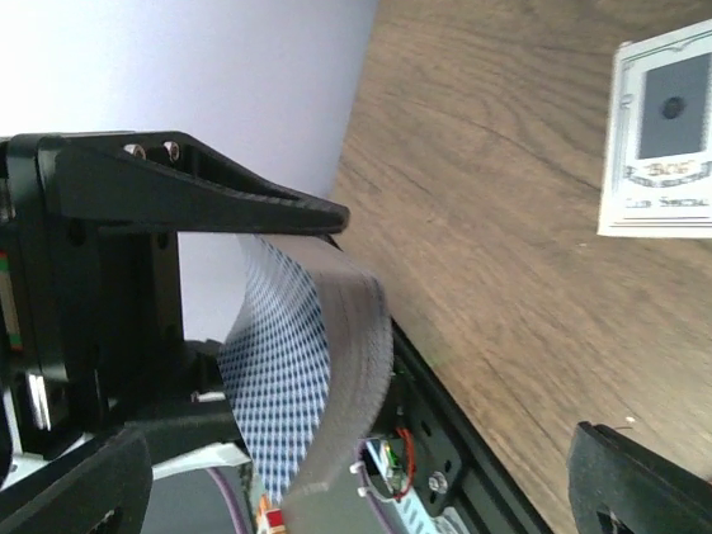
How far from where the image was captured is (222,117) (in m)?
0.559

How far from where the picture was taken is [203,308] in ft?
2.234

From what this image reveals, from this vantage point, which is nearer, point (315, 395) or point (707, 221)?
point (315, 395)

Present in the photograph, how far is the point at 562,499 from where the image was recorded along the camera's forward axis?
28.2 centimetres

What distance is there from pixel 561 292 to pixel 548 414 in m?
0.073

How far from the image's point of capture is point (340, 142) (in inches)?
24.87

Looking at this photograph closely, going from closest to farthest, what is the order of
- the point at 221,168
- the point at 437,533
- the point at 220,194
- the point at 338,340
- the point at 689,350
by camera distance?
the point at 338,340 < the point at 220,194 < the point at 221,168 < the point at 689,350 < the point at 437,533

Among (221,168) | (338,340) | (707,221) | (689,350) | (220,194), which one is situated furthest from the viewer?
(689,350)

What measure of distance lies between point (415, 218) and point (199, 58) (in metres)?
0.294

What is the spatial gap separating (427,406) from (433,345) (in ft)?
0.158

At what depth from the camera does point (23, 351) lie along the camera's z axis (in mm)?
142

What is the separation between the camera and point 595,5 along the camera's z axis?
274mm

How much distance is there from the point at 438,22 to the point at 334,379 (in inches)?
14.90

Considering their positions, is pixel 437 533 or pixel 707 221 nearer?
pixel 707 221

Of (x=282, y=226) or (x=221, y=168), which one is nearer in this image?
(x=282, y=226)

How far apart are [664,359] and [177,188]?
22.8 centimetres

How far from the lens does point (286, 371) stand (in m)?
0.130

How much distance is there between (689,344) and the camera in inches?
8.80

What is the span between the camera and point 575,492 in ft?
0.301

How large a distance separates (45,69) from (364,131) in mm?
316

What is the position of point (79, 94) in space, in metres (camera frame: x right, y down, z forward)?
(-0.278, -0.174, 0.493)

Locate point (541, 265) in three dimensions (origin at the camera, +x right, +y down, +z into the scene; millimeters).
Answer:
(113, -1, 303)

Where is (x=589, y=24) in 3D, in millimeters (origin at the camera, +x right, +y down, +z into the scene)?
(130, -135, 277)
